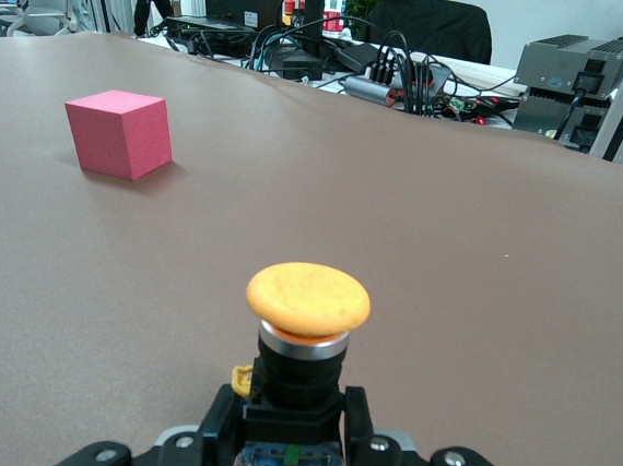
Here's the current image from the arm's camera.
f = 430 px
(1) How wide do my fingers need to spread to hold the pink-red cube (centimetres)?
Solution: roughly 8.2 cm
